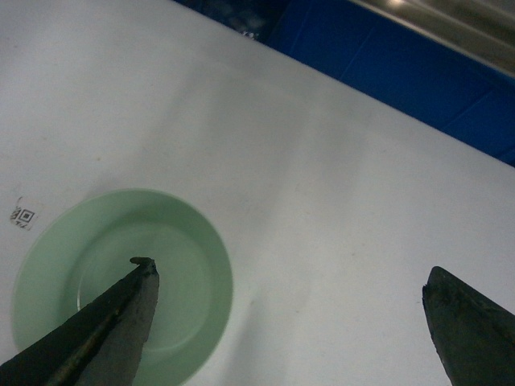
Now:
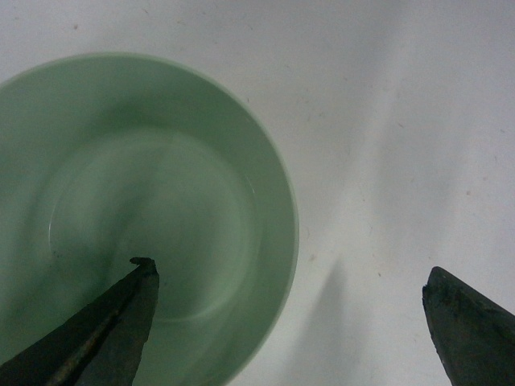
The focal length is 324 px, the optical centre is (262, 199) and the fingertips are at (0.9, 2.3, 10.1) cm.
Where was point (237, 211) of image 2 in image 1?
[202, 273]
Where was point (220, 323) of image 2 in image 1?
[187, 352]
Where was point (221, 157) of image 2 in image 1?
[192, 239]
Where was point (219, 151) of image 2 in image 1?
[191, 236]
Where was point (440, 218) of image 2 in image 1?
[336, 272]
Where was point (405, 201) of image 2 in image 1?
[313, 261]
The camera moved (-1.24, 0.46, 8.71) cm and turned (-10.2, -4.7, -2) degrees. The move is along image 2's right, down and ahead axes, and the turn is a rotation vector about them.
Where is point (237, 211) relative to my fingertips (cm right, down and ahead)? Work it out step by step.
Match in image 1: (202, 273)
Lens distortion: small
Corrected for the turn = (202, 273) rotated by (10.2, 4.7, 2) degrees = (229, 212)
Disparity in x = 229 - 237 = -8 px, too small to triangulate
Estimated depth ≈ 14.2 cm
Right of the camera = (x - centre x) * depth / focal length = (237 - 262) * 14.2 / 324 = -1.1 cm
Down from the camera = (y - centre y) * depth / focal length = (211 - 199) * 14.2 / 324 = 0.5 cm
From the fingertips = (right, down, depth) - fingertips = (-1.1, 0.5, 14.2) - (0.9, 2.3, 10.1) = (-2.0, -1.8, 4.1) cm
Between the fingers? no
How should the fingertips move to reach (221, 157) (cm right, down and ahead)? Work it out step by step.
Match in image 1: (192, 239)
Lens distortion: small
Corrected for the turn = (192, 239) rotated by (10.2, 4.7, 2) degrees = (219, 179)
Disparity in y = 179 - 157 = 22 px
Pixels from centre = 179 - 199 = -20 px
Depth = (focal length * move down - pixels from centre * move ahead) / disparity = (324 * 0.46 - (-20) * 8.71) / 22 = (149.04 - (-174.2)) / 22 = 323.24 / 22 = 14.7 cm
Right of the camera = (x - centre x) * depth / focal length = (221 - 262) * 14.7 / 324 = -1.9 cm
Down from the camera = (y - centre y) * depth / focal length = (157 - 199) * 14.7 / 324 = -1.9 cm
From the fingertips = (right, down, depth) - fingertips = (-1.9, -1.9, 14.7) - (0.9, 2.3, 10.1) = (-2.8, -4.2, 4.6) cm
Between the fingers? no
